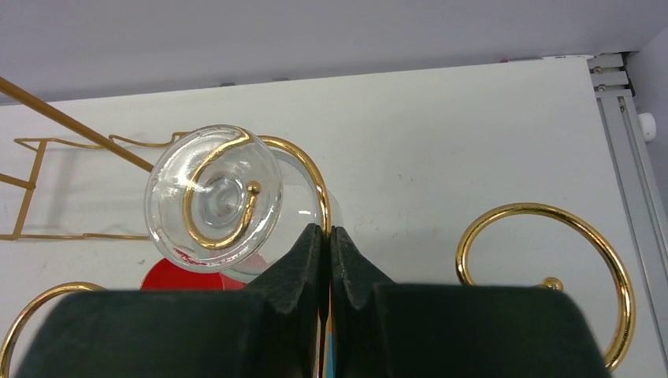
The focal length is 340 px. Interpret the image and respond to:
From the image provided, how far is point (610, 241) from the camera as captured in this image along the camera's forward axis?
418mm

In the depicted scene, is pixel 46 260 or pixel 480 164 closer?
pixel 480 164

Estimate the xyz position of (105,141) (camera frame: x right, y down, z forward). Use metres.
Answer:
(-0.234, -0.049, 0.351)

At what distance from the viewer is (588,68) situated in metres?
0.500

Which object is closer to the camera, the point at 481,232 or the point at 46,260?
the point at 481,232

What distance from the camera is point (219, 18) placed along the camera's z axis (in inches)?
16.81

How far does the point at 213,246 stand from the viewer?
11.9cm

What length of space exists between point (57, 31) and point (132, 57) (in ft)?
0.288

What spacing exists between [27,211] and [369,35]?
59.9cm

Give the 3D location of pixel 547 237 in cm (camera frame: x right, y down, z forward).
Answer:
(27.4, 6.2, 43.0)

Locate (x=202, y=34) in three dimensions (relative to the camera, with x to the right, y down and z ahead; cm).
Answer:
(-17.3, -20.8, 45.7)

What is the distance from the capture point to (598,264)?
0.413 meters

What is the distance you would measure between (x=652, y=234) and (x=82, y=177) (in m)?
0.825

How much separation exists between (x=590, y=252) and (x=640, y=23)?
309 millimetres

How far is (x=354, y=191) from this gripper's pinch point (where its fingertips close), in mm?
334

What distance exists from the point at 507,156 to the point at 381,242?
0.210 m

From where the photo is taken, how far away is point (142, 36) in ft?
1.502

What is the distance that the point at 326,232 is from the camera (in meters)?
0.139

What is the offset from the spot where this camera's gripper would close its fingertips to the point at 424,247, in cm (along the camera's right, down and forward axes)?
(12.4, 5.9, 29.8)

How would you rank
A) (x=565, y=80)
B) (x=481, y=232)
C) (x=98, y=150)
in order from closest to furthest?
1. (x=481, y=232)
2. (x=565, y=80)
3. (x=98, y=150)

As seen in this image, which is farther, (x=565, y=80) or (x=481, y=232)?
(x=565, y=80)

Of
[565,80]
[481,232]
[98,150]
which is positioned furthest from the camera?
[98,150]

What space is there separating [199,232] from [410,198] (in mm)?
380

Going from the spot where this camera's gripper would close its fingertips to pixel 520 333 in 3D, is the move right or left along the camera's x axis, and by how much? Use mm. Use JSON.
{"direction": "right", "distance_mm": 20}

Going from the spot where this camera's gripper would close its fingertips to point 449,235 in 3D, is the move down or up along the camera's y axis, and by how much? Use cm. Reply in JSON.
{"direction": "down", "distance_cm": 4.4}

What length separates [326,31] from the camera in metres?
0.455

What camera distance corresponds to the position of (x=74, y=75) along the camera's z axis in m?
0.542
